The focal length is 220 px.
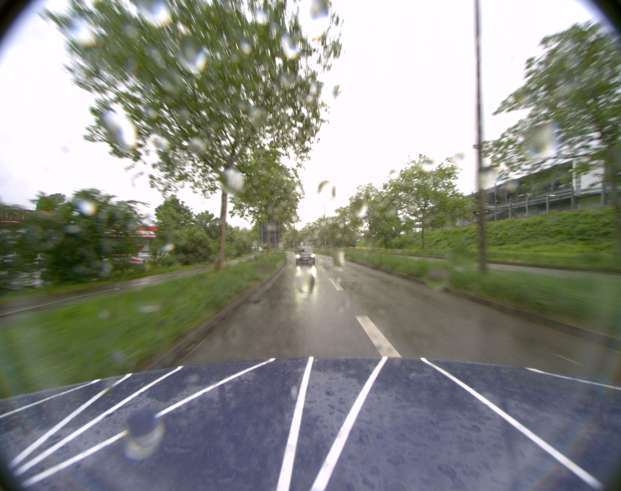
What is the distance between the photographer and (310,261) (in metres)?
19.9

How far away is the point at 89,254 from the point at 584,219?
44557 mm

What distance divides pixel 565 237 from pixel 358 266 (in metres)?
27.0

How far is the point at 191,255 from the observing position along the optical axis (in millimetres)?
21710

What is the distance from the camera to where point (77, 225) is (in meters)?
9.90

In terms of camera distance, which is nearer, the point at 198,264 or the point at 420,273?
the point at 420,273

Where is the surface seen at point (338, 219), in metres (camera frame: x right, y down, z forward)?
(7.07, -7.39, 57.48)

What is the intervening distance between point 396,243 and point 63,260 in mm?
78754

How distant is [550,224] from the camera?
29.1m

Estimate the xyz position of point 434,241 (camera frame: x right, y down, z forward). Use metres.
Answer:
(30.22, -1.53, 53.88)

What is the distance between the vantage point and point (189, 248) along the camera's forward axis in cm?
2259

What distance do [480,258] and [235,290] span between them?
707 centimetres

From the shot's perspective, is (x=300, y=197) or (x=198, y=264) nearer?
(x=198, y=264)

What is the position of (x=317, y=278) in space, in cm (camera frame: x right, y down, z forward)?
(30, 154, 1098)

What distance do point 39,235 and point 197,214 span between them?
32.9 metres

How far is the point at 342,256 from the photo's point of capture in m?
24.7

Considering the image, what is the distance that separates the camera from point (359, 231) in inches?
2242

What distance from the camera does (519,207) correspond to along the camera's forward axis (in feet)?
216

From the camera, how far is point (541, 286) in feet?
15.4

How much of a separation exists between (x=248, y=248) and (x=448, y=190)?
4068cm

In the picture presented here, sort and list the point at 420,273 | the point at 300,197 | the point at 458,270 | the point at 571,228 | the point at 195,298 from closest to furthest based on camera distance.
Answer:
the point at 195,298 → the point at 458,270 → the point at 420,273 → the point at 300,197 → the point at 571,228

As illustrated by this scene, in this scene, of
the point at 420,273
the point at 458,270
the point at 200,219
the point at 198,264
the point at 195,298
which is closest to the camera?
the point at 195,298

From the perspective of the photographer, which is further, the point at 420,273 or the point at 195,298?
the point at 420,273
